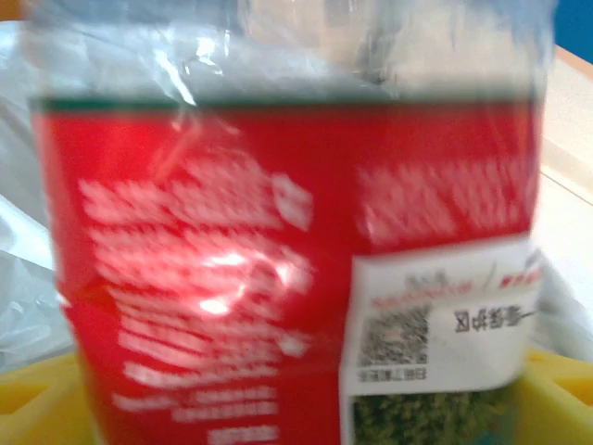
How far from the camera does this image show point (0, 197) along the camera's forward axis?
14.2 centimetres

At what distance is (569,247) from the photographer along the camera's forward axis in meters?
0.42

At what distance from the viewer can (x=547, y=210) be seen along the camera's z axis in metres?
0.43

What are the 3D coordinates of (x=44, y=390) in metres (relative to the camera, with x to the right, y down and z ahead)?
(-0.047, 0.032, 0.067)

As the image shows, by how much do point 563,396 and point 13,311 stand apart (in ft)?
0.71

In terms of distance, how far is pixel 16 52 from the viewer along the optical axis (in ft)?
0.39

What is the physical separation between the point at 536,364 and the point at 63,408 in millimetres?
93

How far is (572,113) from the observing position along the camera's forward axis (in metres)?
0.40

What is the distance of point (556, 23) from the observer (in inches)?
13.72

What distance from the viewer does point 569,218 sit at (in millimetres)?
434

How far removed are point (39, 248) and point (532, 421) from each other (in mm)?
188

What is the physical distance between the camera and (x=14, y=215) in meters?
0.15

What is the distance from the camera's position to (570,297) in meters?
0.39

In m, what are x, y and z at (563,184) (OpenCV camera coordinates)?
(0.337, -0.047, 0.455)

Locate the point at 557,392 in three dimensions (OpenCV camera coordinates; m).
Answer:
(0.046, 0.030, 0.063)
